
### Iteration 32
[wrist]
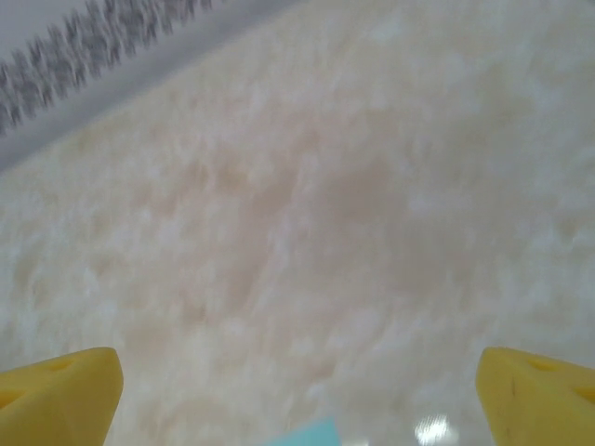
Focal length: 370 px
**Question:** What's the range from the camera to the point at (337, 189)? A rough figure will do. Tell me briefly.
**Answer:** Roughly 295 millimeters from the viewpoint.

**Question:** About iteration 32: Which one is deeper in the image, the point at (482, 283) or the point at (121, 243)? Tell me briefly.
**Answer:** That's the point at (121, 243).

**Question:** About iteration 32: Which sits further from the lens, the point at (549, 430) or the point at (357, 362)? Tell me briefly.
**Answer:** The point at (357, 362) is the farther one.


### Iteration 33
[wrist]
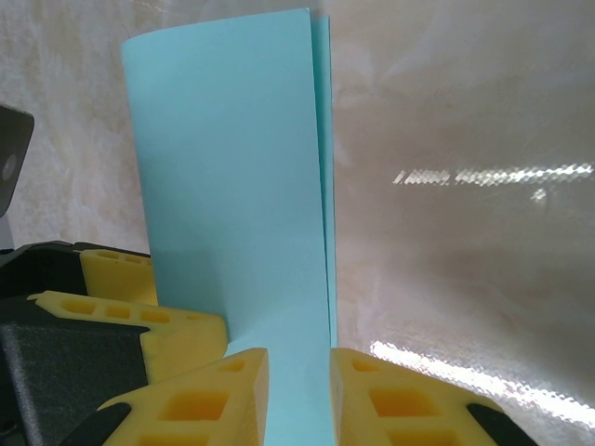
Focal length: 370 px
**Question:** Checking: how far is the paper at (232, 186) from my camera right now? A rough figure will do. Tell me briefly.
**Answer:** Roughly 128 millimeters.

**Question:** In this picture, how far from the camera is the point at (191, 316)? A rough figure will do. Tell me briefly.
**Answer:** Looks like 135 millimeters.


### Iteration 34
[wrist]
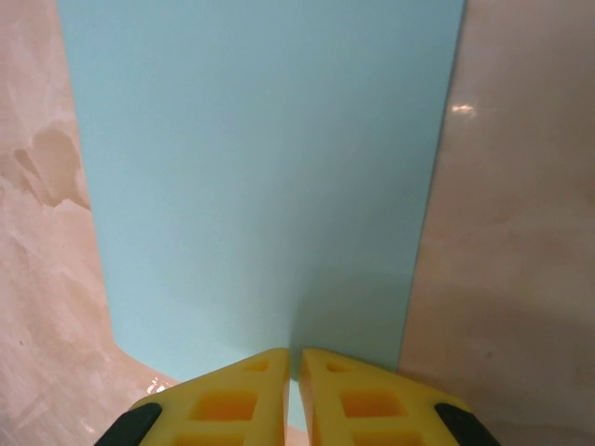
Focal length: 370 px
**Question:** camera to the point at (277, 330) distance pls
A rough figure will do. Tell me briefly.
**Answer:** About 92 millimeters.


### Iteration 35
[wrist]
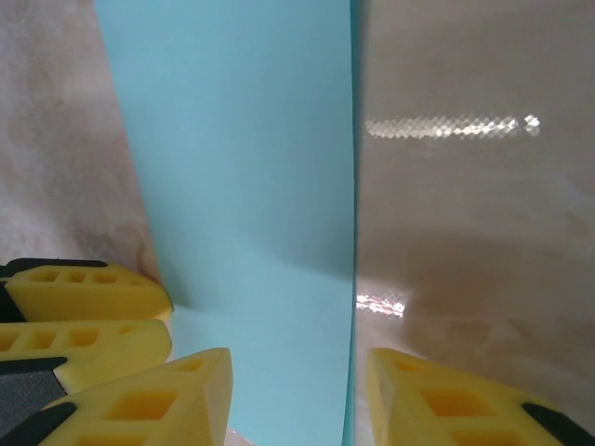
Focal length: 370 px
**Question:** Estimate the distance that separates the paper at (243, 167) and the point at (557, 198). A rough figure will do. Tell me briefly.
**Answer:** Roughly 82 millimeters in a straight line.

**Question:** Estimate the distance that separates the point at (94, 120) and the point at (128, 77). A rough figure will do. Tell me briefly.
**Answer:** I get 36 millimeters.

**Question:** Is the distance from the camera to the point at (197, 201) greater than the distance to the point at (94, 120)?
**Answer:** nope

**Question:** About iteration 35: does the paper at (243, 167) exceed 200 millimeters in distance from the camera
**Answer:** nope

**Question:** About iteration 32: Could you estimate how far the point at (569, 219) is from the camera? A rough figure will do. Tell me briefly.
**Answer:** Looks like 223 millimeters.

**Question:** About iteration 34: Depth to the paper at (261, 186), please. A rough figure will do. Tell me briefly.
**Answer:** The camera is 80 millimeters from the paper at (261, 186).

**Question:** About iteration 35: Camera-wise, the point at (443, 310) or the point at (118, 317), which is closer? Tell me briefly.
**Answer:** The nearer one is the point at (443, 310).

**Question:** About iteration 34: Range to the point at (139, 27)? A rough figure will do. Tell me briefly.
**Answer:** 82 millimeters.

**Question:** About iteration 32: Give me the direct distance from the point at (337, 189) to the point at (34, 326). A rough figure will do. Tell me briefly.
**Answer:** roughly 324 millimeters

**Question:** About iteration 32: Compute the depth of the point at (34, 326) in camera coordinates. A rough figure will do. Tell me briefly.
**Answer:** I'd say 356 millimeters.

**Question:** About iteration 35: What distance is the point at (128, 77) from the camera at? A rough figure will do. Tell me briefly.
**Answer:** I'd say 135 millimeters.

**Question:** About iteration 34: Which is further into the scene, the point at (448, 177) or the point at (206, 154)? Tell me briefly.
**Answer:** Probably the point at (206, 154).

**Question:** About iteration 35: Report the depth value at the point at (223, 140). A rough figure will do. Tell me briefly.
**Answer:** Estimated at 116 millimeters.

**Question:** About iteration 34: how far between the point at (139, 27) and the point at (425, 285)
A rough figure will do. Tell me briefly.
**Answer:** Around 83 millimeters.

